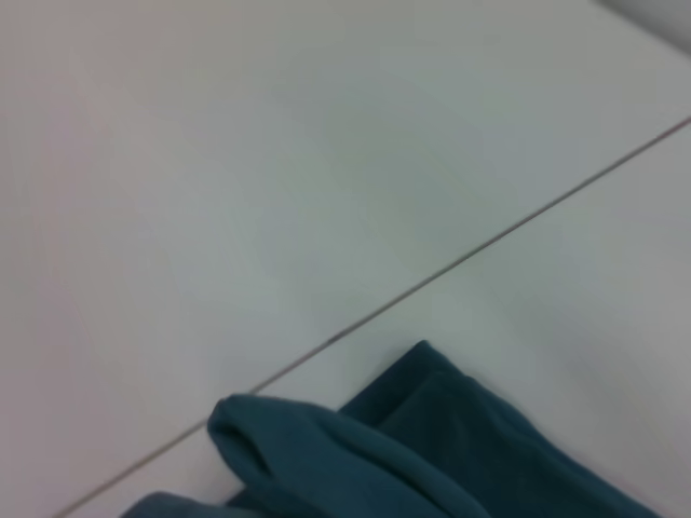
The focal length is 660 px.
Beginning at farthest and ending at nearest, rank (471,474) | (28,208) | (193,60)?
(193,60)
(28,208)
(471,474)

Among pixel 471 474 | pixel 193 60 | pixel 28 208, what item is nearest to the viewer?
pixel 471 474

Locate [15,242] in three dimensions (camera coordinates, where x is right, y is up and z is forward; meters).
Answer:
(-0.226, 0.015, 0.466)

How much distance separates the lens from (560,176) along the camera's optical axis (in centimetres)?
52.2

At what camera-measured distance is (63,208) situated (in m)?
0.486

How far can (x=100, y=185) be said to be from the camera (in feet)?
1.646

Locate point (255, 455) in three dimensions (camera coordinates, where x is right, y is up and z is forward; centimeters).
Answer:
(-4.7, -10.9, 37.5)

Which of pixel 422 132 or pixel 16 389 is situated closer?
pixel 16 389

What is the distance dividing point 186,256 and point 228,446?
147 mm

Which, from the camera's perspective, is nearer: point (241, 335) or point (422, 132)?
point (241, 335)

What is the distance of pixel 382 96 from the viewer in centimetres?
57.7

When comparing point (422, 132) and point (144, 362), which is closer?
point (144, 362)

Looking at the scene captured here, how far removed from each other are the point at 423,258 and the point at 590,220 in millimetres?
133

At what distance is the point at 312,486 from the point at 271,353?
9.8 cm

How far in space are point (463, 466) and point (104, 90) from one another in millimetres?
426

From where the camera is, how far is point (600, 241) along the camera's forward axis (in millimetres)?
481

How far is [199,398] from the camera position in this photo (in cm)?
39.7

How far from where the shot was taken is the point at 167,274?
1.484 feet

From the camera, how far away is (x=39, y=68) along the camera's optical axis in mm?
583

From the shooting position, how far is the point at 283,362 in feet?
1.356

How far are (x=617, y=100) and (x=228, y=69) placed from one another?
344 mm

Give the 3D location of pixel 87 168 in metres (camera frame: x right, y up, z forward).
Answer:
(-0.193, 0.073, 0.512)

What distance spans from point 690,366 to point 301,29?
44.2 cm
